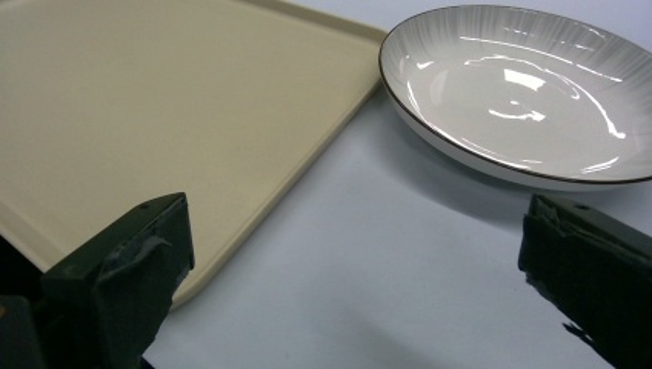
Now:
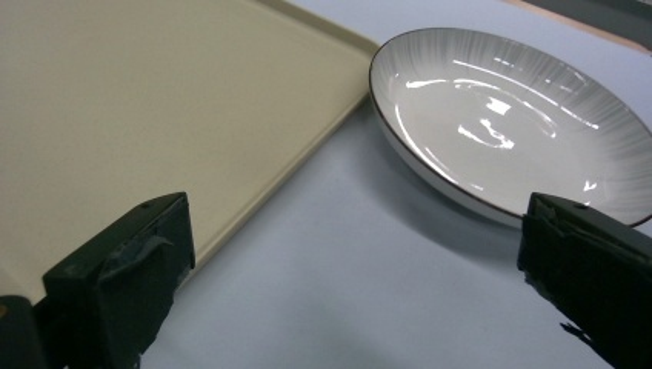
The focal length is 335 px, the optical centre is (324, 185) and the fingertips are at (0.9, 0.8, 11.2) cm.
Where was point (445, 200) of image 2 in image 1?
[468, 171]
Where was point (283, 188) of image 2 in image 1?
[306, 174]
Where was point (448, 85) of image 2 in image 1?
[461, 61]
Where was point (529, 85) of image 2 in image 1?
[548, 50]
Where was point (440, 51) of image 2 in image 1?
[450, 29]
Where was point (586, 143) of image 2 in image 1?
[614, 100]
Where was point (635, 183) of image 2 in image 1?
out of view
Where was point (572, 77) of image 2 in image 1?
[593, 36]
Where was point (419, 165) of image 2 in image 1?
[437, 140]
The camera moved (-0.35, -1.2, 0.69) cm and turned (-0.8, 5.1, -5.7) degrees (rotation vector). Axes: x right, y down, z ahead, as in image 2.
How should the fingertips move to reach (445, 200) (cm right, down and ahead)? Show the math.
Match in image 1: (468, 171)
Lens distortion: small
Without the rotation = (468, 171) rotated by (0.8, -5.1, 5.7) degrees = (435, 179)
Disparity in y = 179 − 200 = -21 px
Pixels from centre = 179 − 185 = -6 px
Depth = (focal length × move down − pixels from centre × move ahead) ÷ disparity = (335 × (-1.2) − (-6) × 0.69) ÷ (-21) = (-402 − (-4.14)) ÷ (-21) = -397.86 ÷ (-21) = 18.9 cm
Right of the camera = (x − centre x) × depth ÷ focal length = (445 − 324) × 18.9 ÷ 335 = 6.8 cm
Down from the camera = (y − centre y) × depth ÷ focal length = (200 − 185) × 18.9 ÷ 335 = 0.8 cm
From the fingertips = (right, down, depth) − fingertips = (6.8, 0.8, 18.9) − (0.9, 0.8, 11.2) = (5.9, 0.0, 7.7) cm
Between the fingers? no
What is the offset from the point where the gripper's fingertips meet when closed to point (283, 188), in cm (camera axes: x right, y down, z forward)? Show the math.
Match in image 1: (306, 174)
Lens distortion: small
Without the rotation = (306, 174) rotated by (0.8, -5.1, 5.7) degrees = (277, 166)
Disparity in y = 166 − 188 = -22 px
Pixels from centre = 166 − 185 = -19 px
Depth = (focal length × move down − pixels from centre × move ahead) ÷ disparity = (335 × (-1.2) − (-19) × 0.69) ÷ (-22) = (-402 − (-13.11)) ÷ (-22) = -388.89 ÷ (-22) = 17.7 cm
Right of the camera = (x − centre x) × depth ÷ focal length = (283 − 324) × 17.7 ÷ 335 = -2.2 cm
Down from the camera = (y − centre y) × depth ÷ focal length = (188 − 185) × 17.7 ÷ 335 = 0.2 cm
From the fingertips = (right, down, depth) − fingertips = (-2.2, 0.2, 17.7) − (0.9, 0.8, 11.2) = (-3.1, -0.6, 6.5) cm
Between the fingers? no
